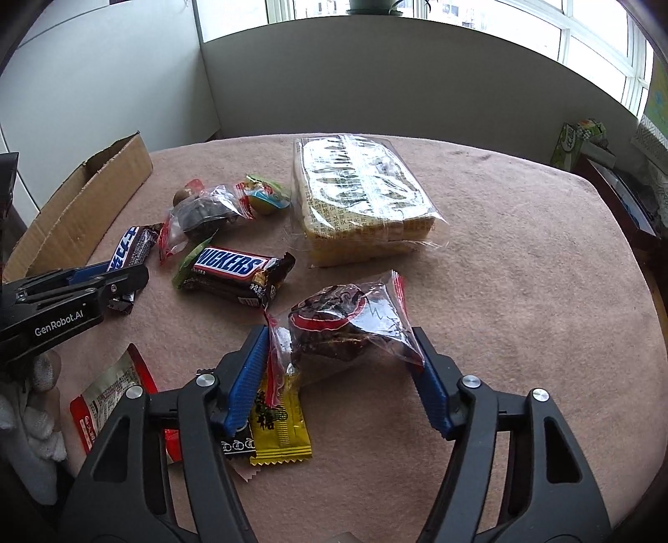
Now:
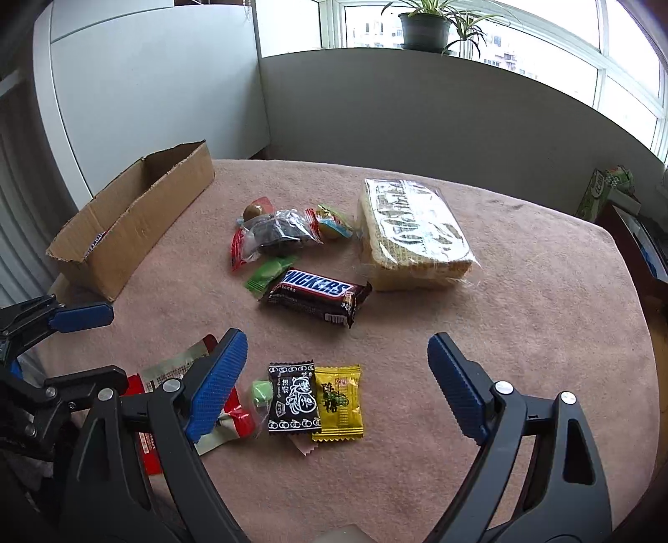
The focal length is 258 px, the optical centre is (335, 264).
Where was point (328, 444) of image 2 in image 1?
[272, 467]
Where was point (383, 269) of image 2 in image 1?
[318, 238]
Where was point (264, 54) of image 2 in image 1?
[206, 39]
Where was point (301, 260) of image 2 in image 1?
[230, 241]
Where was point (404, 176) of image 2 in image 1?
[351, 136]
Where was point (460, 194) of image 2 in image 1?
[416, 148]
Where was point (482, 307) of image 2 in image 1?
[455, 273]
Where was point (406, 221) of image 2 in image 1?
[346, 177]
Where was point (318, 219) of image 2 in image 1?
[247, 192]
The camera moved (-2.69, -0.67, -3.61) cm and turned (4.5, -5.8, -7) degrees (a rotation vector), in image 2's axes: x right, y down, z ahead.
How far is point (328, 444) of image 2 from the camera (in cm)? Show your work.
Same point in image 1: (272, 467)
Lens distortion: too large to triangulate
Estimated depth ≈ 11.8 cm
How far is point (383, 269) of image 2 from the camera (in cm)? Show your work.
Same point in image 1: (318, 238)
Lens distortion: small
Without the rotation = (318, 238) rotated by (-4.5, 5.8, 7) degrees = (346, 258)
Disparity in x = 346 - 383 = -37 px
Pixels from centre = 346 - 335 = 11 px
Depth = (focal length × move right - pixels from centre × move ahead) / disparity = (258 × (-2.69) - 11 × (-3.61)) / (-37) = (-694.02 - (-39.71)) / (-37) = -654.31 / (-37) = 17.7 cm
